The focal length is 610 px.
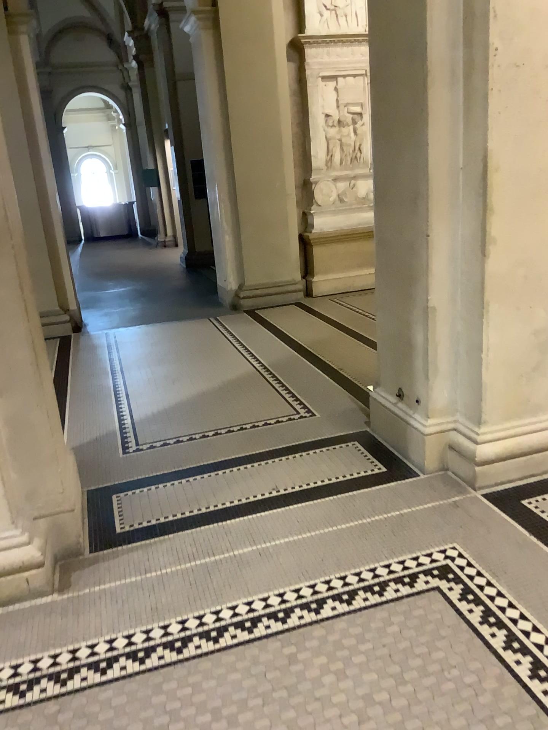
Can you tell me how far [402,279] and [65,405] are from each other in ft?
8.75

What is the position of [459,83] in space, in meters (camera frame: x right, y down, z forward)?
(0.78, -1.15, 2.54)

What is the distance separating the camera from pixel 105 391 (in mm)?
4598

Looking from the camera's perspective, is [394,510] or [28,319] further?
[394,510]

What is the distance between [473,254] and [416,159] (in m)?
0.50

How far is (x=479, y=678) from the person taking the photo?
1825 millimetres

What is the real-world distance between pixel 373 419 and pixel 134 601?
174cm

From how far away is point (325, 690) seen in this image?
6.01 ft

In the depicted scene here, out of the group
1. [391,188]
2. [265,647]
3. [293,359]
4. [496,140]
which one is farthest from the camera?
[293,359]

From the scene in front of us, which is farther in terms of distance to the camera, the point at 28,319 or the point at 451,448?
the point at 451,448

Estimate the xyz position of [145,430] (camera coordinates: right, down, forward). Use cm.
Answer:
(-81, 47, 386)

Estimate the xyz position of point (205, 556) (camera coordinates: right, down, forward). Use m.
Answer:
(-0.28, 0.83, 2.53)

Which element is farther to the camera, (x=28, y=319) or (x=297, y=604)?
(x=28, y=319)

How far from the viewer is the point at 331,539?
8.43 feet

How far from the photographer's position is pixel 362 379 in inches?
178

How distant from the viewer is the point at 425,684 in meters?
1.82

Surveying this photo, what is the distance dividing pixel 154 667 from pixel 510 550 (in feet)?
4.61

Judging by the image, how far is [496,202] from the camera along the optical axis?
261 cm

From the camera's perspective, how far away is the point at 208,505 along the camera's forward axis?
2.93 meters

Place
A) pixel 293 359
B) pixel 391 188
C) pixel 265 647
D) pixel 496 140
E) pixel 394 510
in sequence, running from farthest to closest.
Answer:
pixel 293 359 → pixel 391 188 → pixel 394 510 → pixel 496 140 → pixel 265 647

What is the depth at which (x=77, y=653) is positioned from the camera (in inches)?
80.7

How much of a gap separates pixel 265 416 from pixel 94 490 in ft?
3.97

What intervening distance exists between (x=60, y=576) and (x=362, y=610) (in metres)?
1.24
